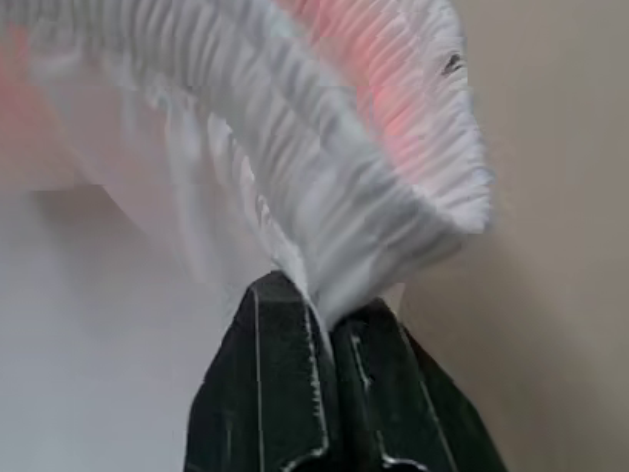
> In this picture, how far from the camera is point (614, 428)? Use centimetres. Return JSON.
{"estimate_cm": 11.8}
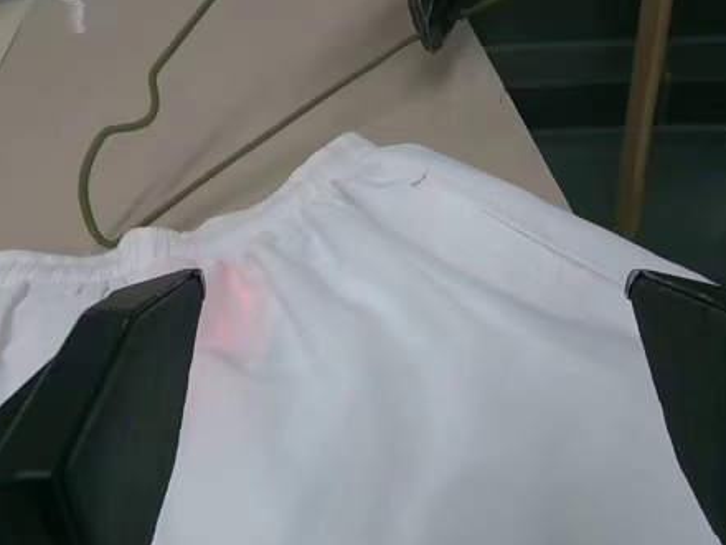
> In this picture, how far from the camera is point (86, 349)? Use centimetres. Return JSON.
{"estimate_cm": 7.3}
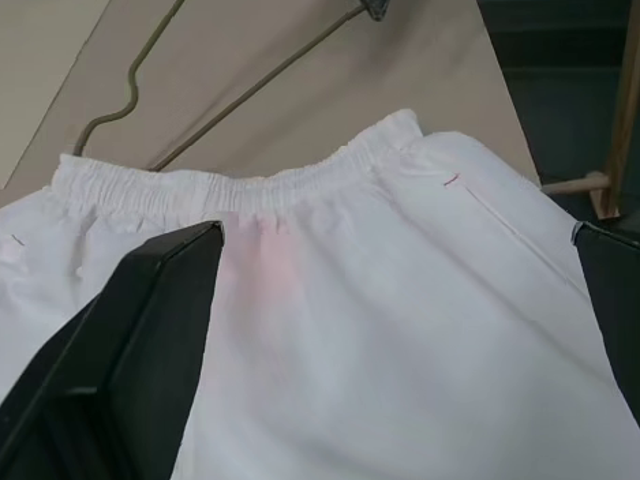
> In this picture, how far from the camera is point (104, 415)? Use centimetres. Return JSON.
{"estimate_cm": 6.3}
